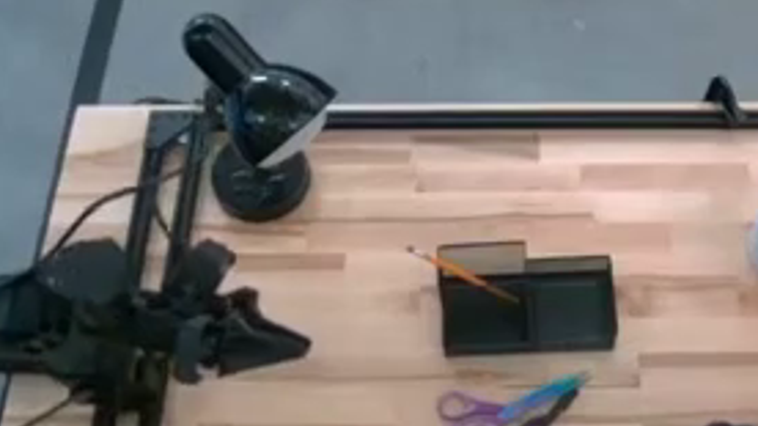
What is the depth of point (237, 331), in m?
0.80
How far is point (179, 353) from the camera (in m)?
0.74
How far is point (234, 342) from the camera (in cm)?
80.8
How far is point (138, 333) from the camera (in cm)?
80.0
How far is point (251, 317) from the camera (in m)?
0.85
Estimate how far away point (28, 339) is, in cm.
77.7
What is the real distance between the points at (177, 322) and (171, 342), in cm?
1.9
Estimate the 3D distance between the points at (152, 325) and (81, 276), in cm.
9.1
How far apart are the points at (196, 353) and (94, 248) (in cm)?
12.3
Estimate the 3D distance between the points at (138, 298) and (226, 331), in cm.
9.3
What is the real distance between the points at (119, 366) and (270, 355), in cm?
21.2
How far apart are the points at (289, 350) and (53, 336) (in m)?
0.20
